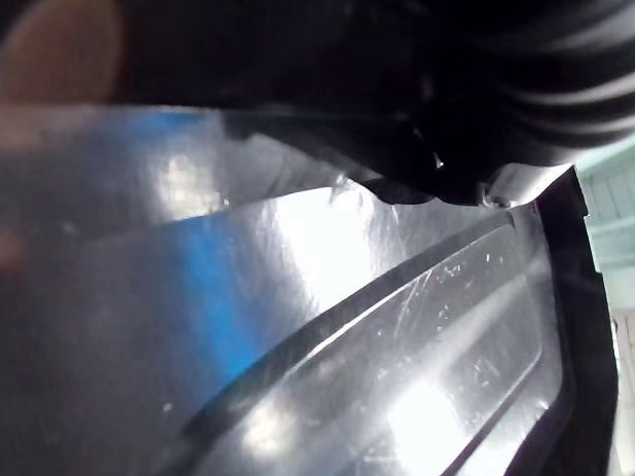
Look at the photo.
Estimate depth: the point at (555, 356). 7.3 in
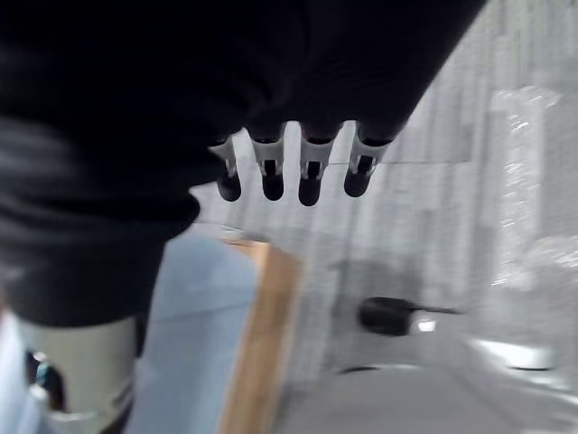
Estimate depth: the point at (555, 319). 17.7 in
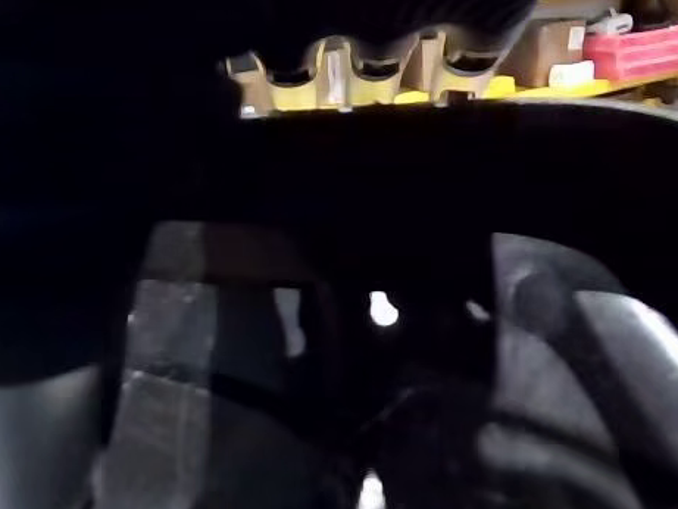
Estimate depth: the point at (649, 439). 3.4 in
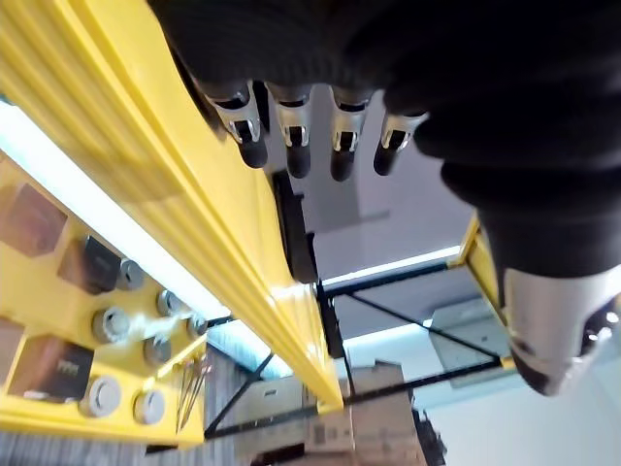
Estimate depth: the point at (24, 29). 4.2 in
